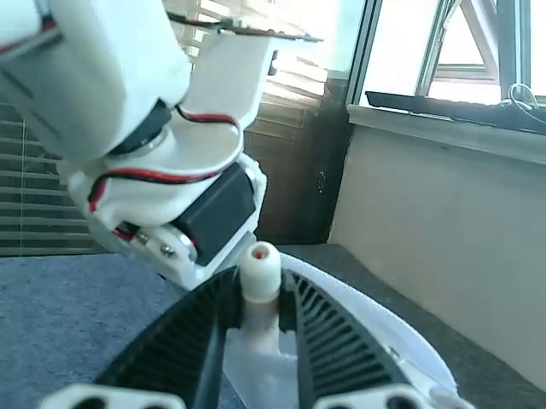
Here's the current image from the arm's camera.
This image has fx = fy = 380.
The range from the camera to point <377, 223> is 665 millimetres.
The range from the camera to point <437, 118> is 525 millimetres.
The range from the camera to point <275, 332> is 128 millimetres.
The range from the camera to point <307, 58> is 667 millimetres.
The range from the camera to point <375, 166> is 667 millimetres.
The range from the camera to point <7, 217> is 525 millimetres.
